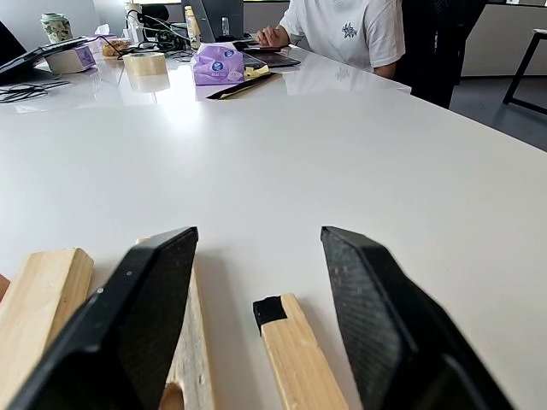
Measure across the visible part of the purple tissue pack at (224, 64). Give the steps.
Actual span: about 10.8 cm
Edge pixels: (193, 66), (242, 64)
Span in the image = sqrt((242 - 193)^2 + (66 - 64)^2) = 49 px
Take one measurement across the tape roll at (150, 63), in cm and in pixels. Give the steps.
Actual span: about 10.2 cm
Edge pixels: (126, 65), (165, 63)
Span in the image = sqrt((165 - 126)^2 + (65 - 63)^2) = 39 px
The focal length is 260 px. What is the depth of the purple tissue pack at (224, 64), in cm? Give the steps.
Distance = focal length * actual span / span in the image = 260 * 10.8 / 49 = 57.3 cm
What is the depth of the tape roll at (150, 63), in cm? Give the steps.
Distance = focal length * actual span / span in the image = 260 * 10.2 / 39 = 68.0 cm
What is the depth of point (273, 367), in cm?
11.2
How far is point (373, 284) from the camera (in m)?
0.063
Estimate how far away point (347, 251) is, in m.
0.078
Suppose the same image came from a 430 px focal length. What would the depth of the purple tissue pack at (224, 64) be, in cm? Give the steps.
Distance = focal length * actual span / span in the image = 430 * 10.8 / 49 = 94.8 cm
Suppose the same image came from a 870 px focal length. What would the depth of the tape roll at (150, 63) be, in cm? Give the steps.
Distance = focal length * actual span / span in the image = 870 * 10.2 / 39 = 227.5 cm
